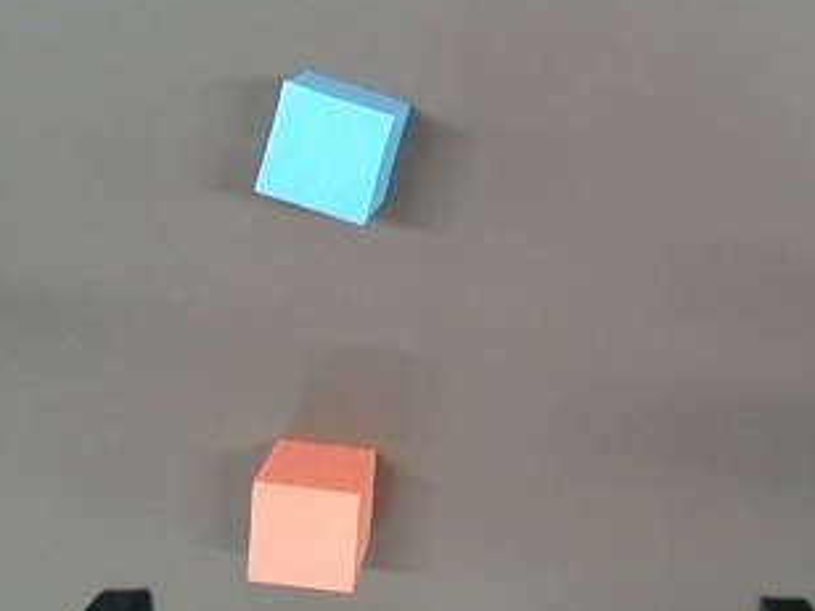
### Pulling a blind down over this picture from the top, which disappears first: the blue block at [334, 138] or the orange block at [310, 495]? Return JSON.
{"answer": "the blue block"}

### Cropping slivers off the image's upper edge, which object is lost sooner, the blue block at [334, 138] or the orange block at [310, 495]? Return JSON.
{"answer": "the blue block"}

